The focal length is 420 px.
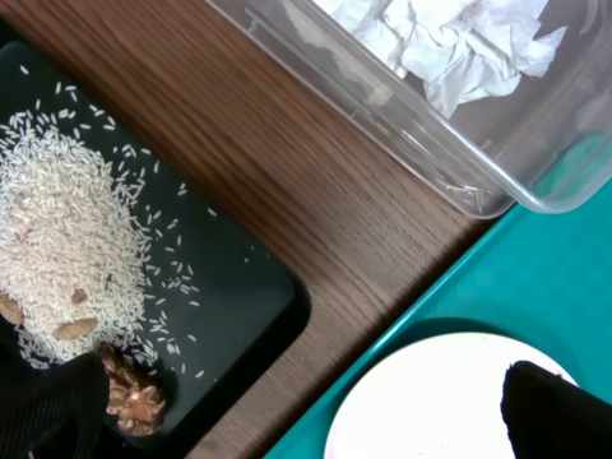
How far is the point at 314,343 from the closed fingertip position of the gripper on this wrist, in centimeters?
20.1

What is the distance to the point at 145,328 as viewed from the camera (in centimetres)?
28.3

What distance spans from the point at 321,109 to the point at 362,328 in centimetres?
15.3

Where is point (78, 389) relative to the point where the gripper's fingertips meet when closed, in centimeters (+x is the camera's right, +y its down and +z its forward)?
(-4.6, -0.2, -1.2)

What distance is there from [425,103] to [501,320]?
7.39 inches

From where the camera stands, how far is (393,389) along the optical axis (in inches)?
11.35

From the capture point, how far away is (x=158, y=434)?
29.3 cm

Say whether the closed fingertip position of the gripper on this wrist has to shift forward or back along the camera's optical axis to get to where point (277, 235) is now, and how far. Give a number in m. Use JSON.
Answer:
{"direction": "forward", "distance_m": 0.188}

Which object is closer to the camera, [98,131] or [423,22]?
[423,22]

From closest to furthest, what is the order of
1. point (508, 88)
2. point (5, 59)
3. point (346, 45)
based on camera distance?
point (346, 45), point (508, 88), point (5, 59)

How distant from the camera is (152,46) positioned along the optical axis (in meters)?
0.268

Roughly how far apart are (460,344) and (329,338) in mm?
91

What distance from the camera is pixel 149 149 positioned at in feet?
0.892

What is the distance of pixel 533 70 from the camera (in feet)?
0.748

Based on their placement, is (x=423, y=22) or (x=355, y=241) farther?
(x=355, y=241)

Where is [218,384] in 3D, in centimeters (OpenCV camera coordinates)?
(-6.1, 10.9, 29.1)

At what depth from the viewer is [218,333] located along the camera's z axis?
0.941ft

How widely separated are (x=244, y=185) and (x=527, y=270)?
20.5cm

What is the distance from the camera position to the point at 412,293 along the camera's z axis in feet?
0.946

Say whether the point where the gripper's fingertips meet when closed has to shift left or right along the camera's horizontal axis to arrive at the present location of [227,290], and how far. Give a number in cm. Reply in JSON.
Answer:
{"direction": "left", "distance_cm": 5.3}

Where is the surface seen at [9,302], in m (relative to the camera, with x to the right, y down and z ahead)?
(-0.200, 0.049, 0.277)

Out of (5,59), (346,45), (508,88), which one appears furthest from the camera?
(5,59)

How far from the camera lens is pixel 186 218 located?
277 mm

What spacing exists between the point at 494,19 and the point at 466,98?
4.2cm

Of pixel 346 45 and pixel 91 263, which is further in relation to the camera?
pixel 91 263

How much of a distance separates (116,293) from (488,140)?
10.57 inches

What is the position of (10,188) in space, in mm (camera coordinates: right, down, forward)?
(-193, -27, 270)
